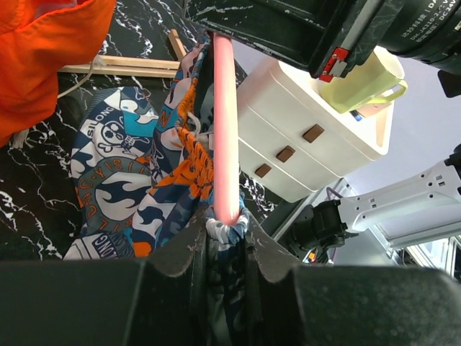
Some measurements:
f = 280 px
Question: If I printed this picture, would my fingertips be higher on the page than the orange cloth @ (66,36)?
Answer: No

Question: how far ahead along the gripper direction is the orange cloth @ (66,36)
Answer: 191 millimeters

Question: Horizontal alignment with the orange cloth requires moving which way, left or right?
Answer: Left

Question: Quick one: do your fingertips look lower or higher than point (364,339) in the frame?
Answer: Higher

